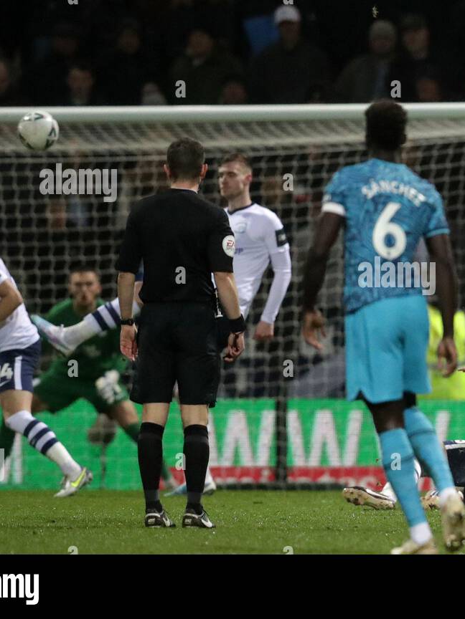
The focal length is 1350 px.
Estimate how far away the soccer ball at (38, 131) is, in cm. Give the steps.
Endpoints: (17, 131), (59, 131)
Real span ≈ 30.9 cm
Apparent span = 59 - 17 = 42 px
Depth = focal length × real span / apparent span = 1350 × 30.9 / 42 = 993.2 cm
